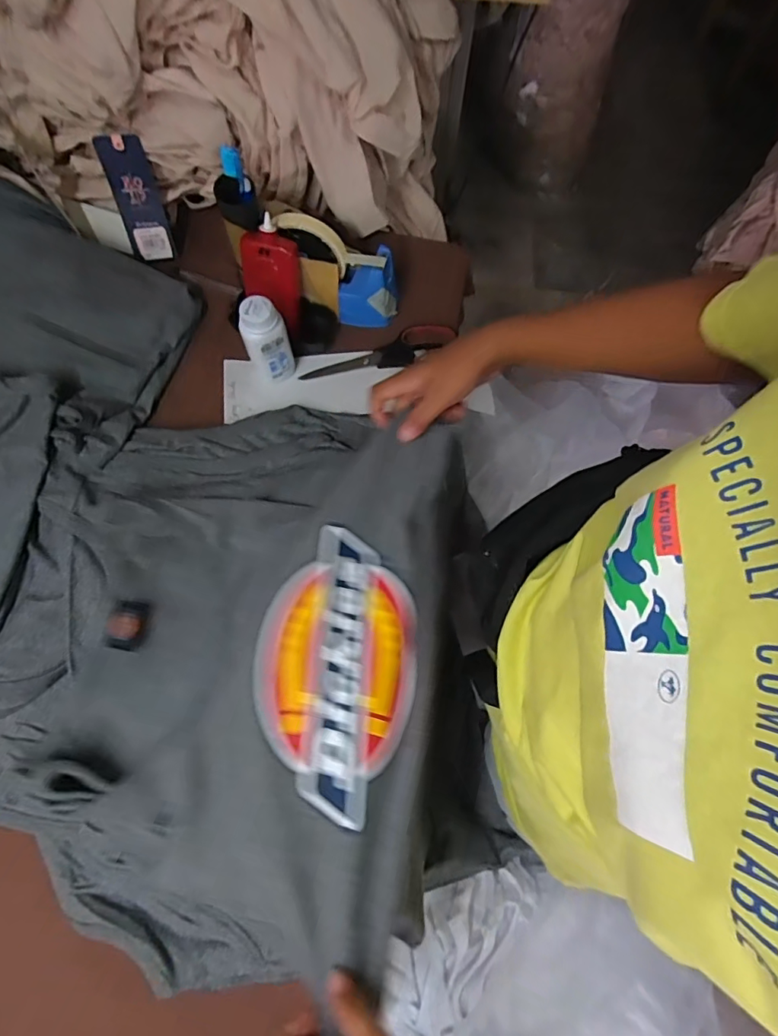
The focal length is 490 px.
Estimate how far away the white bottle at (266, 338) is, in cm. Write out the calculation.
Edges: (251, 295), (280, 382)
Real size ≈ 9.5 cm
Size in pixels = sqrt((280 - 251)^2 + (382 - 295)^2) = 92 px
Distance = focal length * real size / size in pixels = 490 * 9.5 / 92 = 50.6 cm
